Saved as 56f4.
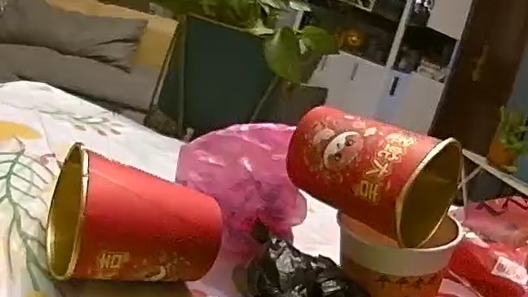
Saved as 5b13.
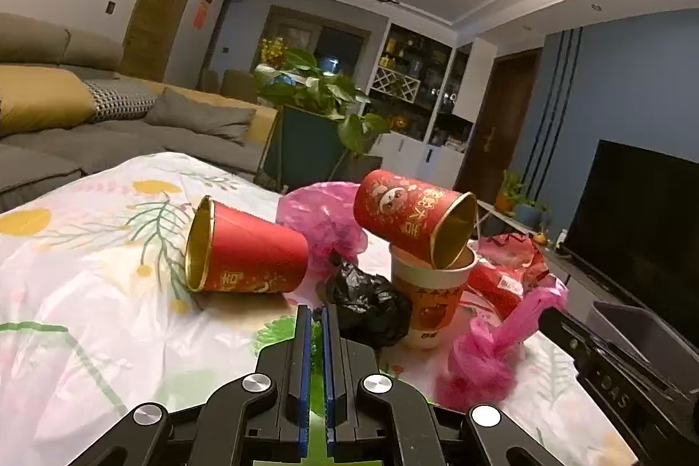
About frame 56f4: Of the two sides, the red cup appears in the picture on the left.
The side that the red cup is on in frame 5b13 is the left.
